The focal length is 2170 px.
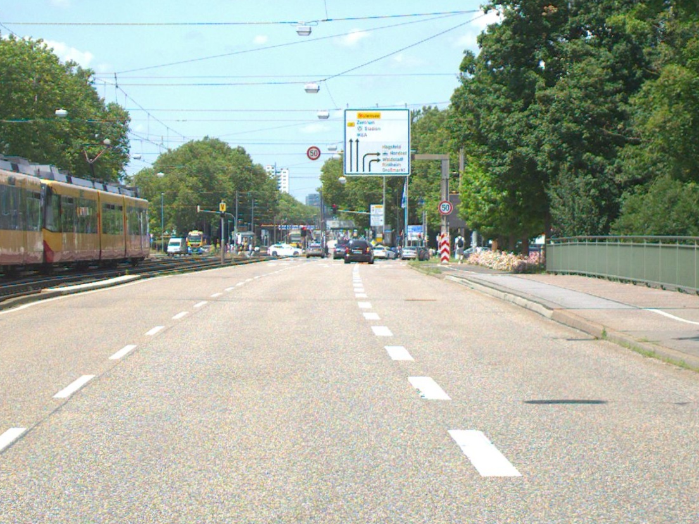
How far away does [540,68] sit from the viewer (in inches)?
3058

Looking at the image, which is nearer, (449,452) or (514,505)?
(514,505)

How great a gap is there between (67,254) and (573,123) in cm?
1817

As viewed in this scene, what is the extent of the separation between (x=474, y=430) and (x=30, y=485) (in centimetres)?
447

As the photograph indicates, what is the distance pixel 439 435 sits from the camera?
15809mm

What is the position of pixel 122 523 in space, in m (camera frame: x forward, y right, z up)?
(10.96, -1.15, -1.32)

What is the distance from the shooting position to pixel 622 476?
1336 cm

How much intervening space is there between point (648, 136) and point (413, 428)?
58.9m

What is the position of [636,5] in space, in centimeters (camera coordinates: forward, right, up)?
(7489, 987, 878)

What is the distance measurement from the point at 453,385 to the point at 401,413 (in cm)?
309

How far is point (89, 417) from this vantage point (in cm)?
1692

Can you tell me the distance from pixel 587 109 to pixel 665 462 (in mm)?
62006

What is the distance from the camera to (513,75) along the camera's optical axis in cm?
7767

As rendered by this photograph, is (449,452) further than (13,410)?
No

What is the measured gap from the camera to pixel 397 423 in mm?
16776

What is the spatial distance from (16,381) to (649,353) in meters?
9.30

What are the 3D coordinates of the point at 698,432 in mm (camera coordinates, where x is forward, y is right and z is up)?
(16320, 2612, -1271)

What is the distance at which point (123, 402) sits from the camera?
18.3 m

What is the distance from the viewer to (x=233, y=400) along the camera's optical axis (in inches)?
732

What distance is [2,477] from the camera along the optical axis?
42.3 ft

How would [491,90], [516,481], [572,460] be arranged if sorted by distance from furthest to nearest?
1. [491,90]
2. [572,460]
3. [516,481]

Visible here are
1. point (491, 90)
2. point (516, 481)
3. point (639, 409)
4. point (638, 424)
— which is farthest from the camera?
point (491, 90)

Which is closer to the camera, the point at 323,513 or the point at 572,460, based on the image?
the point at 323,513
